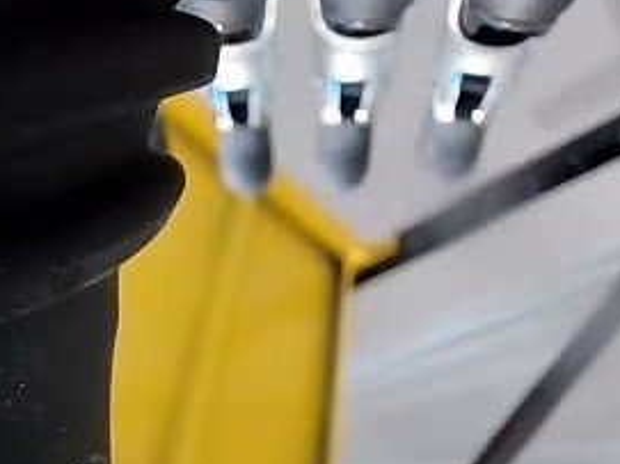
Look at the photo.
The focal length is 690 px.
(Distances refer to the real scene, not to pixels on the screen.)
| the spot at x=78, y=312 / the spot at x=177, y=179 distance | 0.8 in. |
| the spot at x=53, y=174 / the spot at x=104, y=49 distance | 0.5 in. |
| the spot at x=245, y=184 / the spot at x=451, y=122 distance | 2.3 in. |
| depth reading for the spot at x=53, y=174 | 2.4 in. |
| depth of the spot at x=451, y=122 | 7.6 in. |
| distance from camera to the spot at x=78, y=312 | 2.7 in. |
